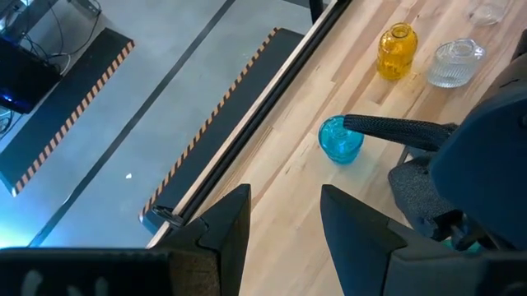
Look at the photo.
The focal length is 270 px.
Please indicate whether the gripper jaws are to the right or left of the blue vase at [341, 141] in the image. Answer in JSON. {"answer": "left"}
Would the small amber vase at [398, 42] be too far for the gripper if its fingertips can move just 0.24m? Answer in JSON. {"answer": true}
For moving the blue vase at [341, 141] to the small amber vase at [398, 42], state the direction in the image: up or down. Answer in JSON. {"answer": "up"}
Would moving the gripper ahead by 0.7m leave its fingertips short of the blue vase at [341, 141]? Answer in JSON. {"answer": false}
